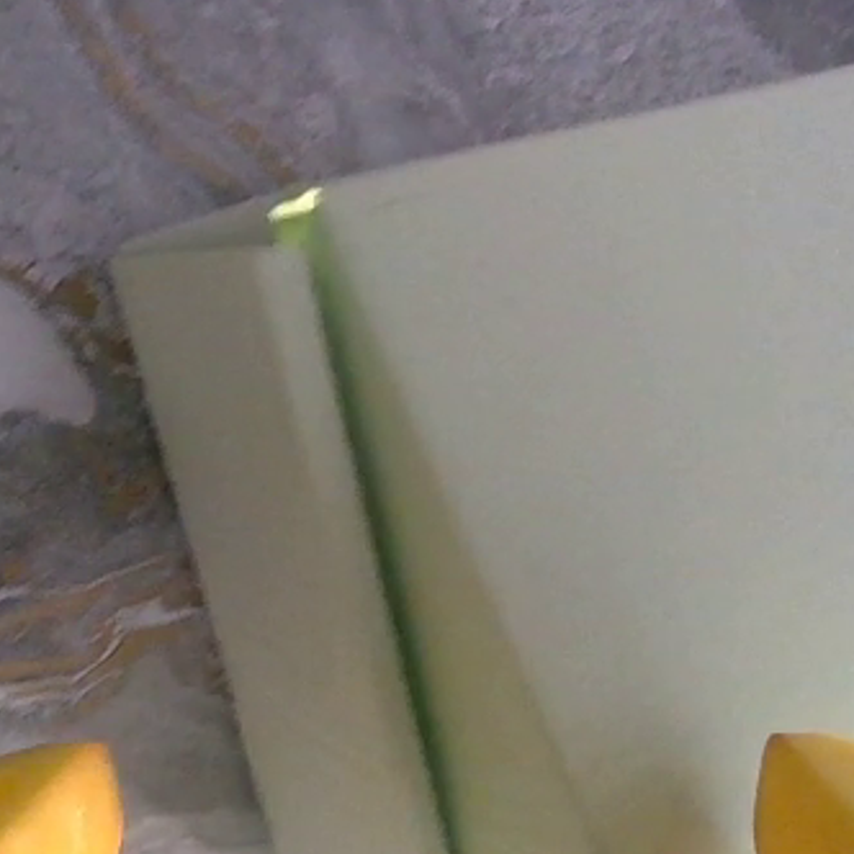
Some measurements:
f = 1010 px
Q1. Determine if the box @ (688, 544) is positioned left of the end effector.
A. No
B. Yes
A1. A

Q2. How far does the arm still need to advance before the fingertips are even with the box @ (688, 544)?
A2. 0.8 inches

